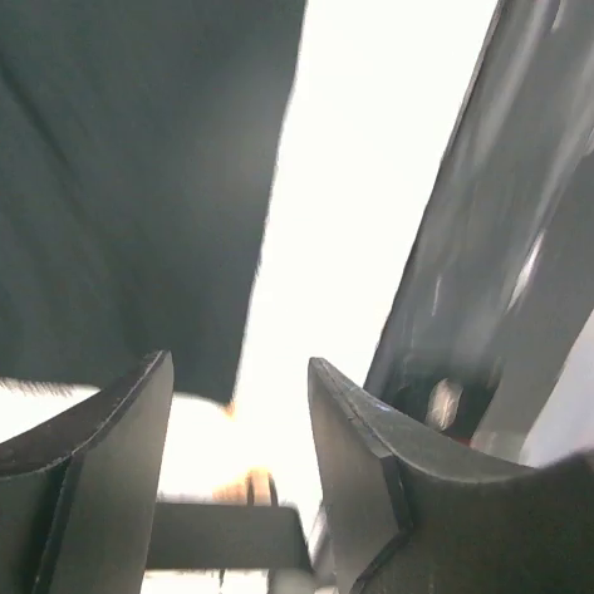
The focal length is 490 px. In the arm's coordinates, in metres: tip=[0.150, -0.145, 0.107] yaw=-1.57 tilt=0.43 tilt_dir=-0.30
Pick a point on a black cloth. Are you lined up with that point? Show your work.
Black cloth: pixel (64, 160)
Going straight down, the gripper lands at: (214, 257)
Error right in the picture ~ -0.061 m
Error up in the picture ~ 0.046 m
Picture right, in the arm's axes = (cos(yaw), sin(yaw)) = (cos(-1.57), sin(-1.57)) = (0.001, -1.000)
Picture up, in the arm's axes = (-sin(yaw), cos(yaw)) = (1.000, 0.001)
Move = error right * picture right + error up * picture up = -0.061 * (0.001, -1.000) + 0.046 * (1.000, 0.001) = (0.046, 0.061) m
New position = tip + move = (0.150, -0.145) + (0.046, 0.061) = (0.196, -0.084) m
Distance to move = sqrt(0.046**2 + 0.061**2) = 0.076 m
Lined up (within 0.02 m)? 0.076 >= 0.02, so no
